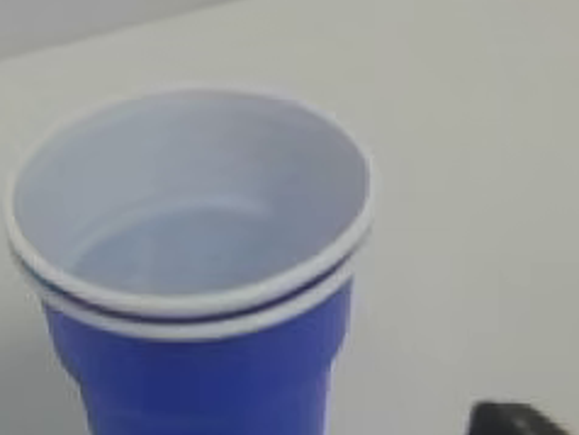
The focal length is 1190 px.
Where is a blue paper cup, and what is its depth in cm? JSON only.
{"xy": [186, 227], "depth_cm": 27.0}
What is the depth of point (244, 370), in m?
0.221
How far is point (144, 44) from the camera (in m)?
0.465
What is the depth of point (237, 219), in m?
0.267
